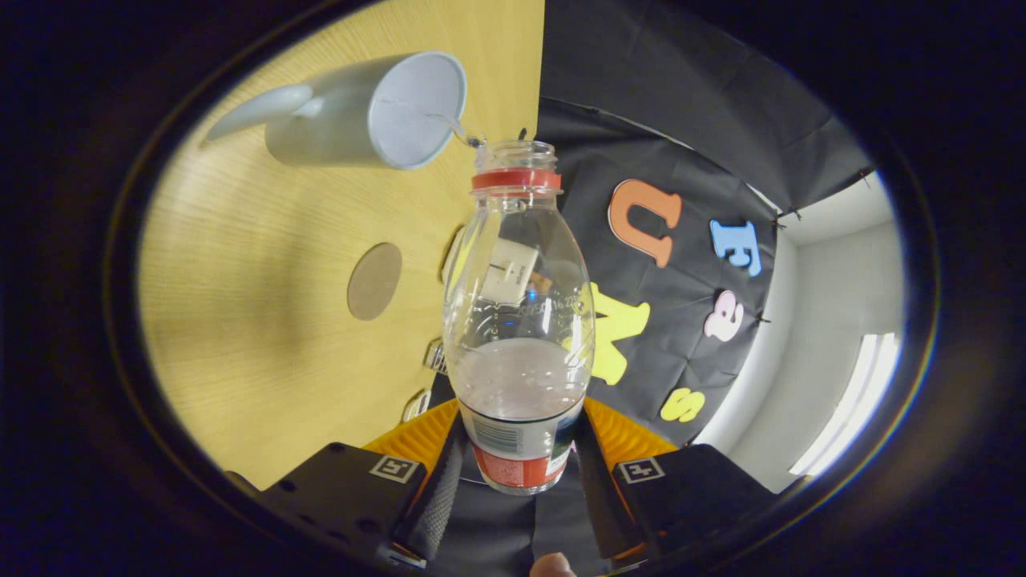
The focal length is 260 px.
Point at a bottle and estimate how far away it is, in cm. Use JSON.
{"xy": [518, 309], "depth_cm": 8.6}
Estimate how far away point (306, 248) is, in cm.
17.8
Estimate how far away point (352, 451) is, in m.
0.07
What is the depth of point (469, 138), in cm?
39.5
